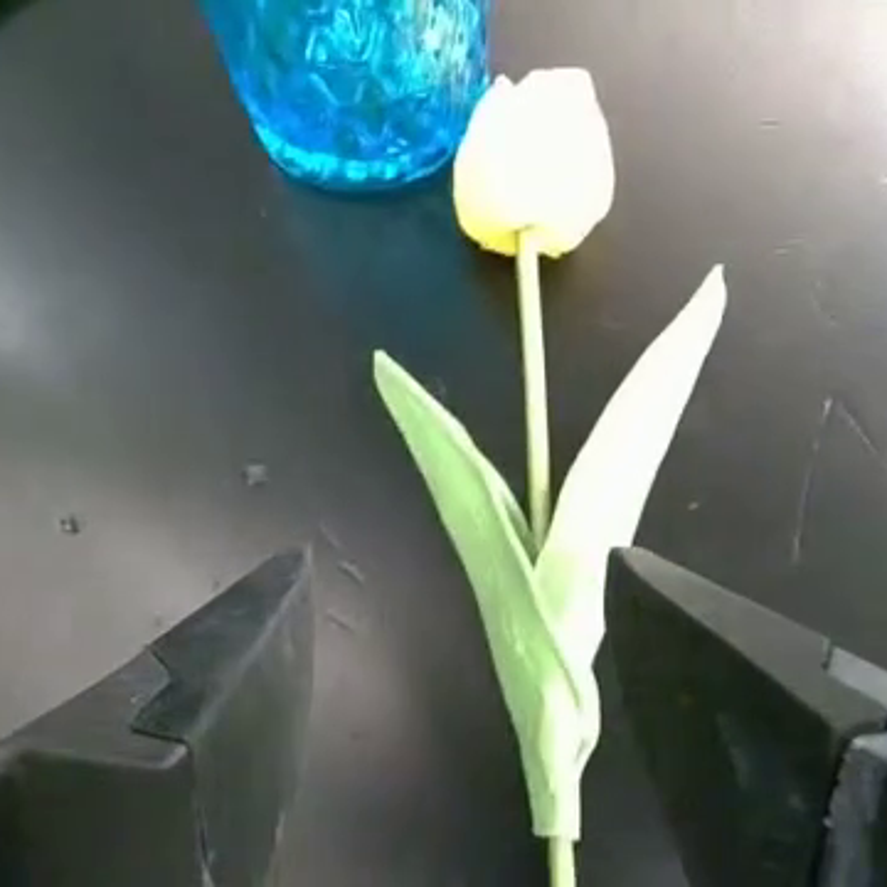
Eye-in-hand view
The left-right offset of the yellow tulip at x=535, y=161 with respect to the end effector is 1.7 centimetres to the right.
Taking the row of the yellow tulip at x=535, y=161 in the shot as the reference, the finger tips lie below it.
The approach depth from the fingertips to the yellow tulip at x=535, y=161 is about 8.0 centimetres.
